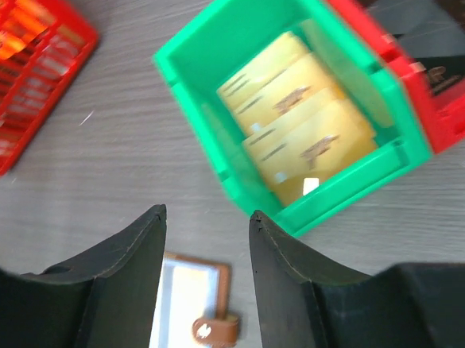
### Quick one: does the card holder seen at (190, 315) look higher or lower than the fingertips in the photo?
lower

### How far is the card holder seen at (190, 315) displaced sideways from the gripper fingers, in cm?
1.7 centimeters left

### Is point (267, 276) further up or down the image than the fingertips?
down

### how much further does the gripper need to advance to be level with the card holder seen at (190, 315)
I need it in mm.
5 millimeters

